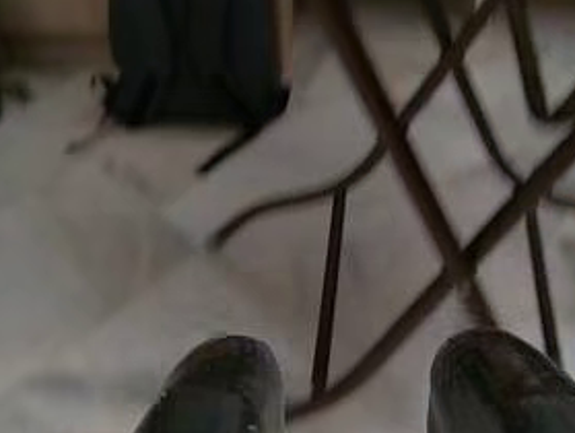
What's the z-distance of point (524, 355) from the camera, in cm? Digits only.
8.7
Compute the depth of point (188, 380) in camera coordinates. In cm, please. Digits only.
8.2
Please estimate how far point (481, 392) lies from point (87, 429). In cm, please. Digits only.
102.3
